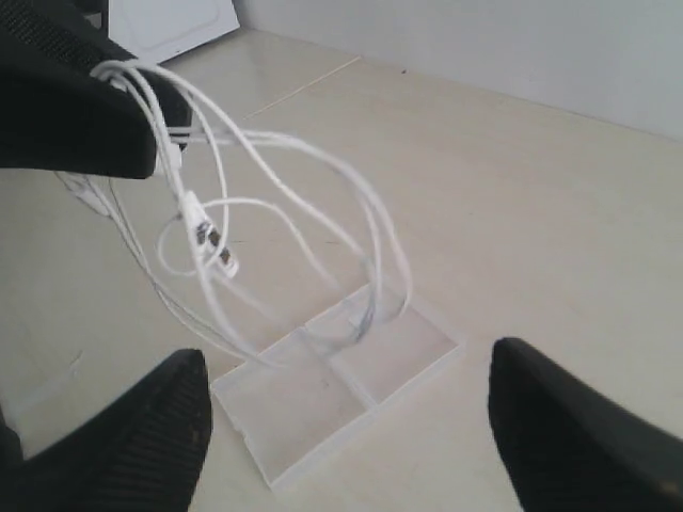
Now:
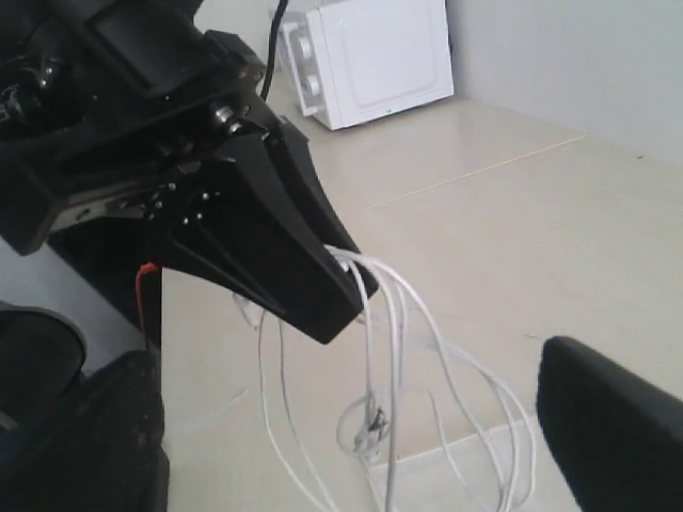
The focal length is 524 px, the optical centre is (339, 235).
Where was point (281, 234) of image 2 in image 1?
moved
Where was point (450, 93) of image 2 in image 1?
[237, 25]
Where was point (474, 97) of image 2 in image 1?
[259, 27]
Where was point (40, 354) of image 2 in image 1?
out of view
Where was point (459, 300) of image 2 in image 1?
[270, 225]
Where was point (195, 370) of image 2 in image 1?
[24, 350]
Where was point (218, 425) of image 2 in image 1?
[60, 392]
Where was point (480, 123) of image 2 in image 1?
[269, 54]
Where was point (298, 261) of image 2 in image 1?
moved
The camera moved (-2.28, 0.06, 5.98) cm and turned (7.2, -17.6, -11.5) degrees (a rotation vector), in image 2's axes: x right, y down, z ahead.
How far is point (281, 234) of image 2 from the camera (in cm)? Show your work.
Same point in image 1: it moved, so can't triangulate
Depth by eye: about 17.8 cm
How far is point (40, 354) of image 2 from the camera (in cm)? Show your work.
Same point in image 1: out of view, so can't triangulate
Depth by eye: about 34.3 cm
